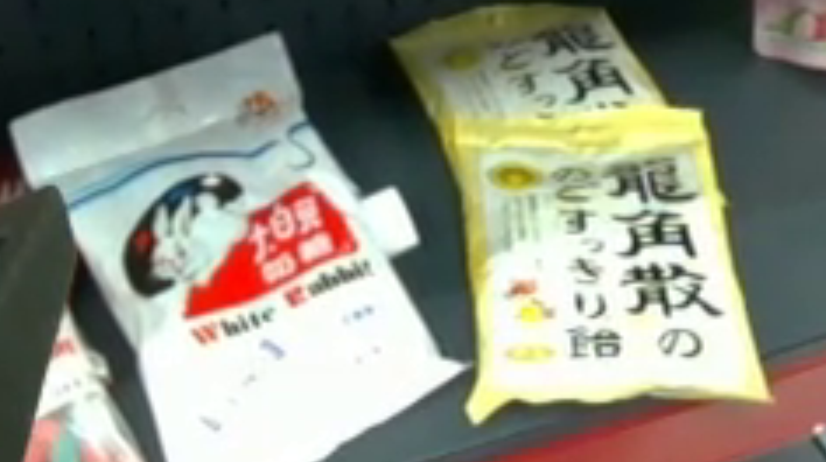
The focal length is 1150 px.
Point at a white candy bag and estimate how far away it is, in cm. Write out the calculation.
Position in the image: (232, 250)
Endpoints: (119, 317), (356, 189)
Apparent span = sqrt((356 - 119)^2 + (317 - 189)^2) = 269 px
Actual span ≈ 12.5 cm
Depth = focal length * actual span / apparent span = 1150 * 12.5 / 269 = 53.4 cm
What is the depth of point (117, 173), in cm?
54.2
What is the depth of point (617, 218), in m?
0.561
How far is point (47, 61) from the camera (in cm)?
61.6
